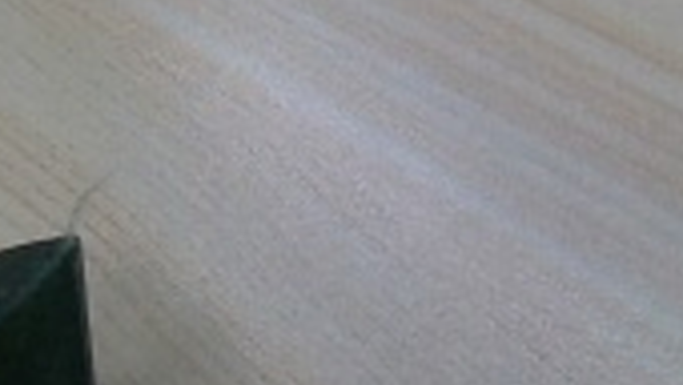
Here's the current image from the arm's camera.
1. I want to know how far the spot at (468,358) is from the spot at (206,254). (Unit: cm) Roughly is fine. Digits only.
3
2. distance camera the spot at (536,314)
(Unit: cm) Roughly is fine. Digits only.
10
3. What's the camera's distance to the spot at (371,274) in cm? Roughly is fine. Digits only.
11
4. What's the depth of the spot at (540,198) in this frame in cm? Roughly is fine. Digits only.
11
5. Which one is deeper in the image, the spot at (2,86) or the spot at (468,358)?
spot at (2,86)
6. Report the depth value at the spot at (371,246). (Unit: cm) Roughly is fine. Digits only.
11
7. Camera distance of the spot at (206,254) in cm? Roughly is fine. Digits only.
11
